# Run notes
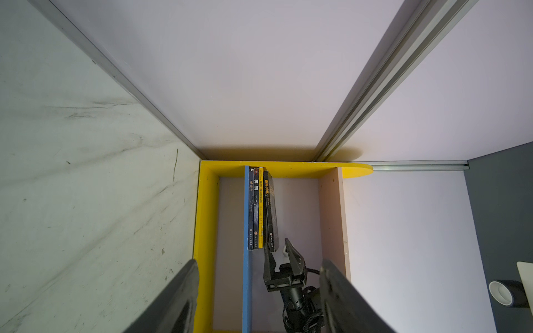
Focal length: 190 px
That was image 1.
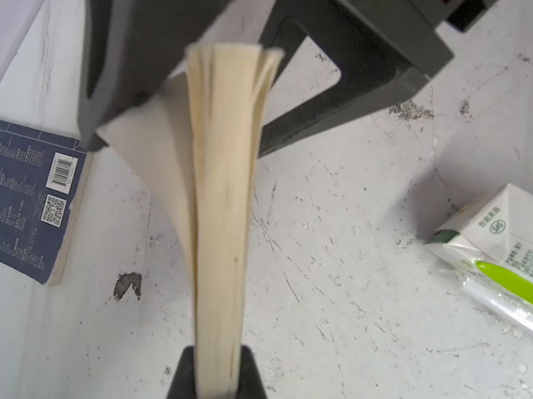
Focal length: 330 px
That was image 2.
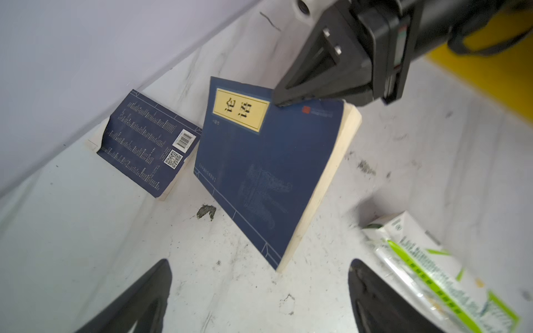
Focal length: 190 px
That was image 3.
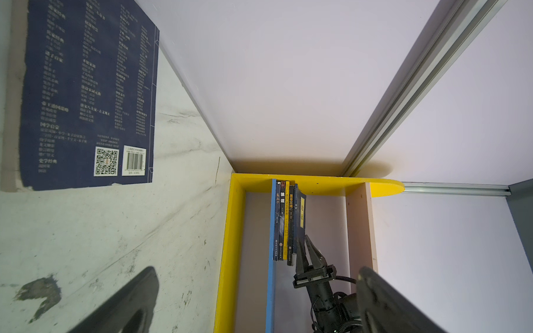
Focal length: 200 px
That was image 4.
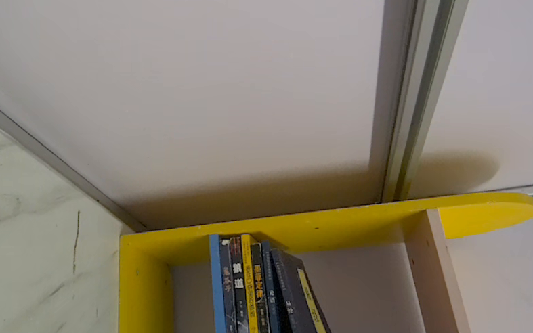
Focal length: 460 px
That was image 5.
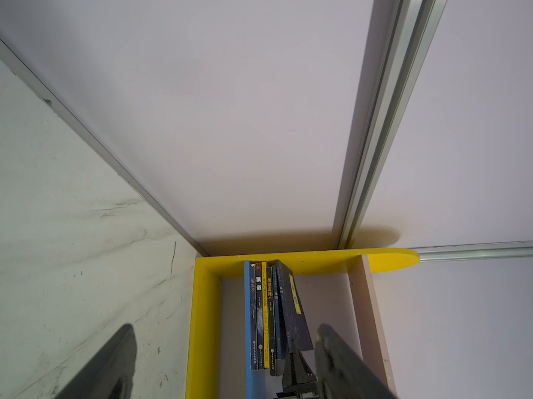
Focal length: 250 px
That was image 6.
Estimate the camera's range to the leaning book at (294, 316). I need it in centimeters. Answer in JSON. {"result_cm": 60.6}
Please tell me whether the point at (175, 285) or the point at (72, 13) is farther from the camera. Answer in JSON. {"result": "point at (175, 285)"}
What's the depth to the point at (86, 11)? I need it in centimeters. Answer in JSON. {"result_cm": 22.0}
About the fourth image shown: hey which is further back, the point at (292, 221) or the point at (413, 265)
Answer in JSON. {"result": "point at (413, 265)"}
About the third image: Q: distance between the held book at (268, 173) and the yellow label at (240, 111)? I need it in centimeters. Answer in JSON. {"result_cm": 7.7}
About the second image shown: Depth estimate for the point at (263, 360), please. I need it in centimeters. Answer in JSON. {"result_cm": 25.2}
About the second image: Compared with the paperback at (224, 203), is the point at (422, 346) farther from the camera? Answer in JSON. {"result": true}
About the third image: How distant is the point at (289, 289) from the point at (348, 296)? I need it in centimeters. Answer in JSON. {"result_cm": 7.6}
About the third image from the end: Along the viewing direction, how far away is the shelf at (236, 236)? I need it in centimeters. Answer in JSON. {"result_cm": 67.1}
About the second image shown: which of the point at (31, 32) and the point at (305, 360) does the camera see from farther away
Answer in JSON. {"result": "point at (31, 32)"}
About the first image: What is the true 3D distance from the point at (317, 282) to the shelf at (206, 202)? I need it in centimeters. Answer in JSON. {"result_cm": 45.9}
